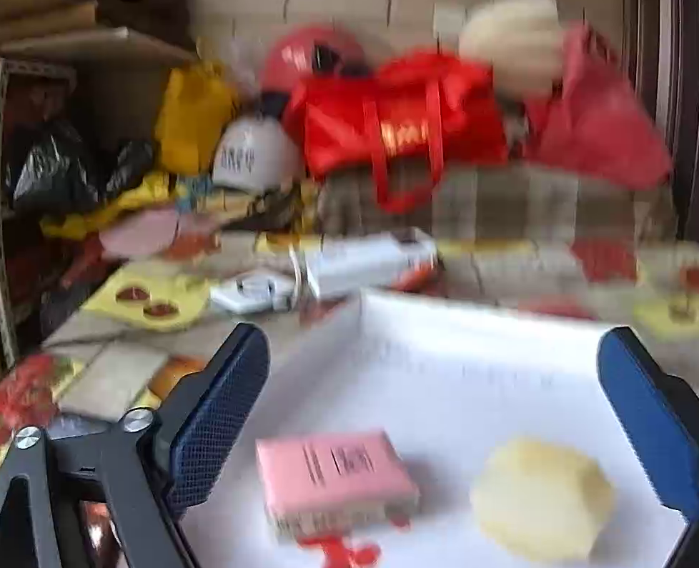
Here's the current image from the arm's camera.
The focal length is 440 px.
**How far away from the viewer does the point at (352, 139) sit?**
736 mm

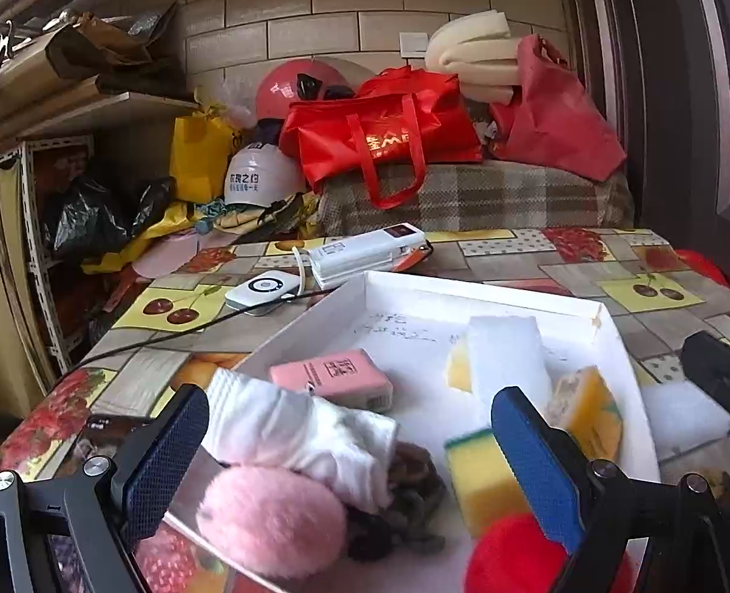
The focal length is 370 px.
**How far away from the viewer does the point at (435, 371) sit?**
286 mm

